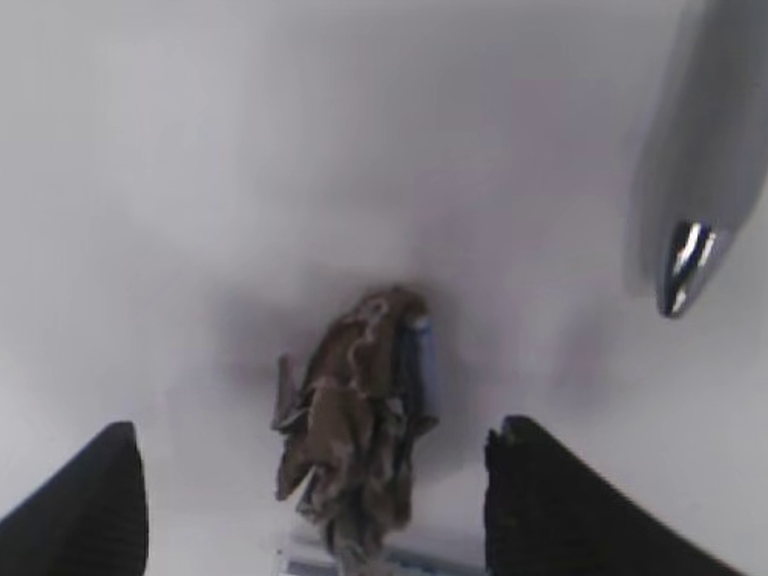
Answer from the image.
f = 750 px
(1) quick check: the silver pen at x=742, y=78 left or right of the tool tip
Solution: right
(2) What's the camera's distance to the silver pen at x=742, y=78, in millimetres? Roughly is fine.
Solution: 93
(3) The silver pen at x=742, y=78: how far above or below the gripper axis, as the wrist camera sees it, in millimetres? Roughly is fine. Use signs: + is up.
Solution: +58
